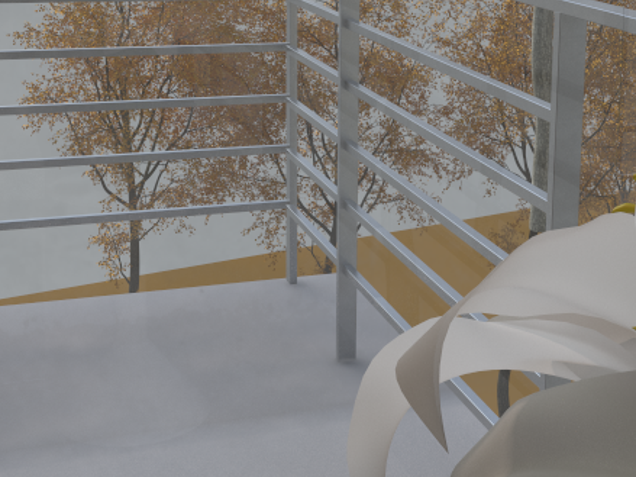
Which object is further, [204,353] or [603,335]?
[204,353]

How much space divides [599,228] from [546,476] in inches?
2.4

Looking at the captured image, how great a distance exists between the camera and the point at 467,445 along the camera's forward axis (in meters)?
6.69

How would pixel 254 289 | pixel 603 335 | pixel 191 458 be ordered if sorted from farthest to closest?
pixel 254 289 > pixel 191 458 > pixel 603 335

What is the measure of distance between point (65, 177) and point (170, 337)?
10.8 ft

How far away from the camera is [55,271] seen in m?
3.71

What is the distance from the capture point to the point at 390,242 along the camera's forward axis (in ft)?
23.3

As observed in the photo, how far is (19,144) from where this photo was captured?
3.63m

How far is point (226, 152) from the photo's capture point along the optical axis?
7.33 m

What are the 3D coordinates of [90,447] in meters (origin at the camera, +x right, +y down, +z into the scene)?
(-1.07, 0.98, 6.47)

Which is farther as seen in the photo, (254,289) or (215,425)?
(254,289)

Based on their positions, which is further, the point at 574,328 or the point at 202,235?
the point at 202,235

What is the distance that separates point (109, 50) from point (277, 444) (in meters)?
2.31

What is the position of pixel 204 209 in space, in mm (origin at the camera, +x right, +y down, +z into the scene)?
(-619, -167, 7296)

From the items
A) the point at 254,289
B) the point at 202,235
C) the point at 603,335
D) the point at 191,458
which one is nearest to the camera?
the point at 603,335

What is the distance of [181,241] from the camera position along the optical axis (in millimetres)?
3749

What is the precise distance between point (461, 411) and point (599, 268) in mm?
6981

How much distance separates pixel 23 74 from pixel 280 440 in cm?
343

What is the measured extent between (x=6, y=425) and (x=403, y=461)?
1.95 meters

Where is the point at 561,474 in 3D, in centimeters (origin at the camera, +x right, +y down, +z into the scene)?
(6, 6, 32)

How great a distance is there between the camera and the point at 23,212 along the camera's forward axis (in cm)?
361

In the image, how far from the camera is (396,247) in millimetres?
7077

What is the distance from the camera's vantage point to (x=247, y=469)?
648 cm
